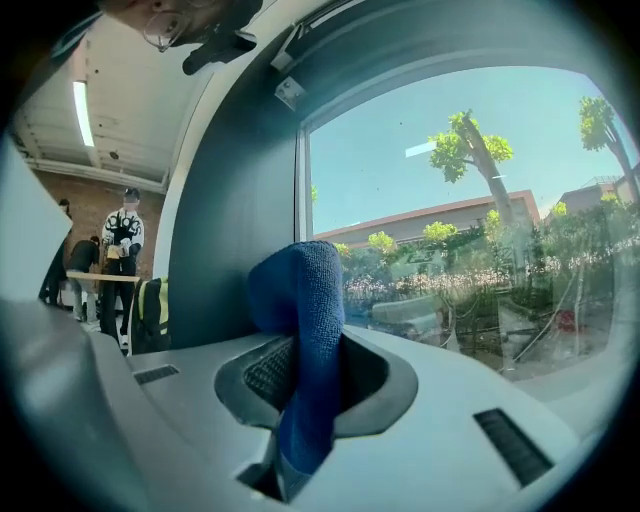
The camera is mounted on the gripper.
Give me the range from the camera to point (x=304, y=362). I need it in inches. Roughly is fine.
3 in
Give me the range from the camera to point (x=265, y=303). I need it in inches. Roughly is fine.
4 in
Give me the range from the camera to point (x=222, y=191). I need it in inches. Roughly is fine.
4 in
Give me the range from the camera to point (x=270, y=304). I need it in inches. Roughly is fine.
4 in
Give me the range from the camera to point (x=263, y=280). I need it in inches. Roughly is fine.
4 in
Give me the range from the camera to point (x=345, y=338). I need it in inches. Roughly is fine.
3 in
